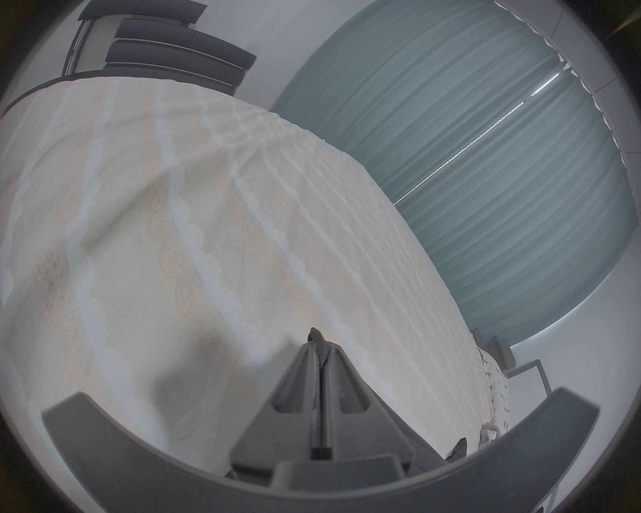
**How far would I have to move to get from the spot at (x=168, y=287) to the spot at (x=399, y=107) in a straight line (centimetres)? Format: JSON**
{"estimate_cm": 162.2}

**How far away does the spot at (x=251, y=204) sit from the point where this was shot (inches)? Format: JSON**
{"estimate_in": 6.4}

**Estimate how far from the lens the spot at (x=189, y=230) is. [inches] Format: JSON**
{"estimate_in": 4.1}

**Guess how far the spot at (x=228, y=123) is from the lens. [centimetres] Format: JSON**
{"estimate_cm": 21.0}

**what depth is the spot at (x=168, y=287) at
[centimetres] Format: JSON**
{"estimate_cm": 7.9}

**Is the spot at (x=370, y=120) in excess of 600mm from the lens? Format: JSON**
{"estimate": true}

